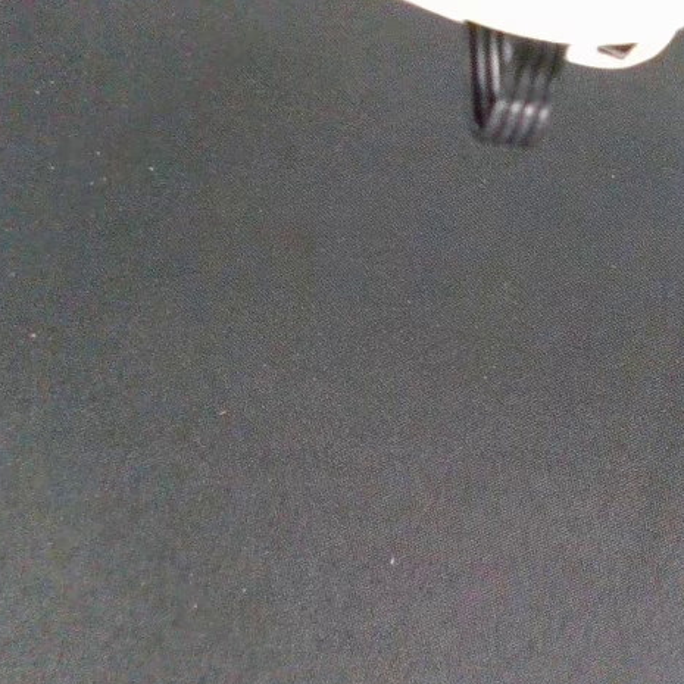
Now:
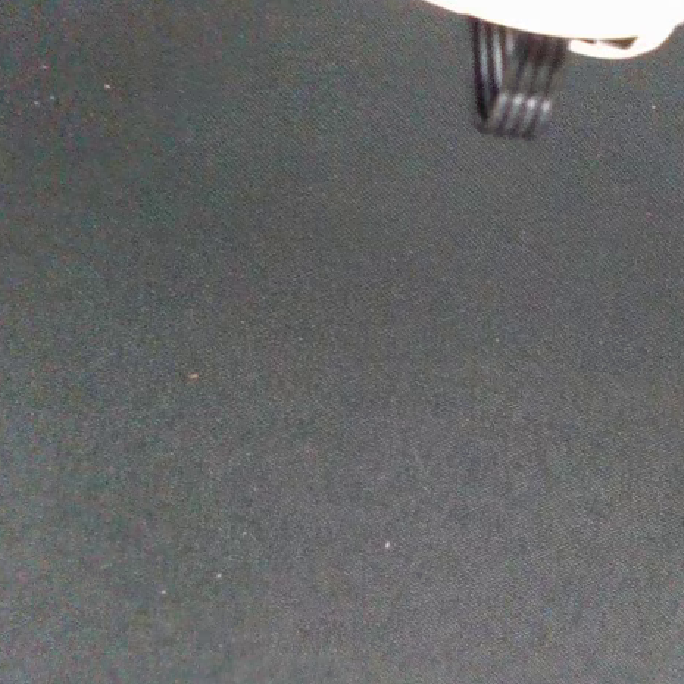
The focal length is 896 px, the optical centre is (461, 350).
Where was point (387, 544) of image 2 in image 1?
[392, 561]
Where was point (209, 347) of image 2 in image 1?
[236, 388]
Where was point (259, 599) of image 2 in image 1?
[279, 611]
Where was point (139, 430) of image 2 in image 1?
[175, 461]
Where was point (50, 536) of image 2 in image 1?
[97, 556]
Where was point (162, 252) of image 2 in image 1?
[197, 307]
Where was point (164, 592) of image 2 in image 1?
[195, 605]
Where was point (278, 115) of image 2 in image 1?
[296, 190]
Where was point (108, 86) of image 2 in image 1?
[153, 169]
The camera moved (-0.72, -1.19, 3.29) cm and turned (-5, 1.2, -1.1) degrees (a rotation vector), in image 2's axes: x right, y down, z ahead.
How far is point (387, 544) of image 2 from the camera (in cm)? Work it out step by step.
Match in image 1: (392, 561)
Lens distortion: small
With the camera's turn undone = (392, 561) rotated by (5, -1.2, 1.1) degrees = (371, 479)
Parallax in y = 479 − 544 = -65 px
Pixels from centre = 479 − 350 = 129 px
Depth = (focal length × move down − pixels from centre × move ahead) / parallax = (896 × (-1.19) − 129 × 3.29) / (-65) = (-1066.24 − 424.41) / (-65) = -1490.65 / (-65) = 22.9 cm
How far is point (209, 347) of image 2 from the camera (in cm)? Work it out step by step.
Match in image 1: (236, 388)
Lens distortion: small
With the camera's turn undone = (236, 388) rotated by (5, -1.2, 1.1) degrees = (216, 305)
Parallax in y = 305 − 347 = -42 px
Pixels from centre = 305 − 350 = -45 px
Depth = (focal length × move down − pixels from centre × move ahead) / parallax = (896 × (-1.19) − (-45) × 3.29) / (-42) = (-1066.24 − (-148.05)) / (-42) = -918.19 / (-42) = 21.9 cm
